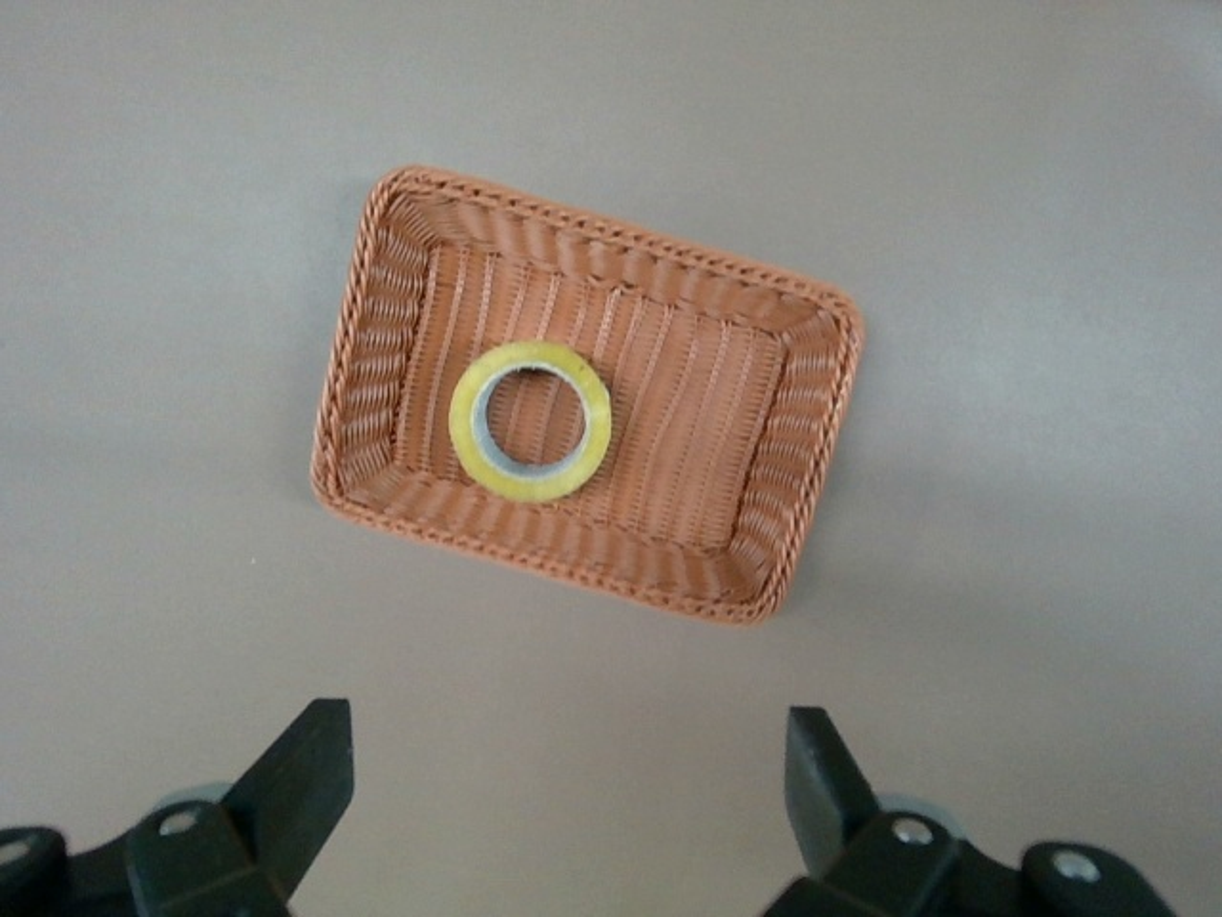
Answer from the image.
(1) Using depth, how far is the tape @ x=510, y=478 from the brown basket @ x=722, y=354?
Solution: 7.2 inches.
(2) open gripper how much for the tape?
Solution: 4.4 inches.
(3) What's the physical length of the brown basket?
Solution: 13.5 inches.
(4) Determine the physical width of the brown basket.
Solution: 9.5 inches.
